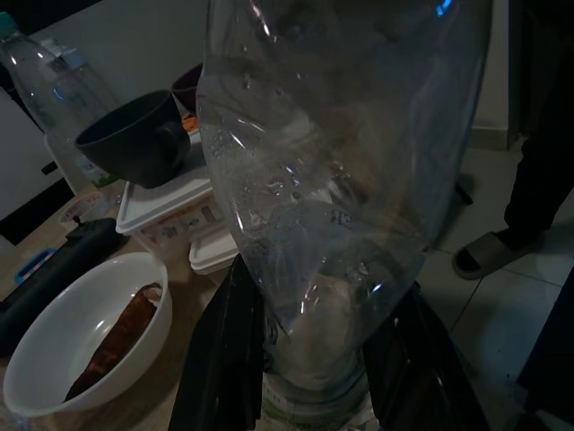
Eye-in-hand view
What is the depth value of the point at x=545, y=326? No need to be exact. Say it as you would aloud.
=> Eighty-seven centimetres.
How big is the depth gap between the point at x=483, y=321 and the point at x=82, y=264? No need to be exact. Say it as you would aloud.
=> Forty-seven centimetres.
The point at x=560, y=291 is how far from the camera? No need to be exact. Say it as you would aloud.
=> Ninety-three centimetres.
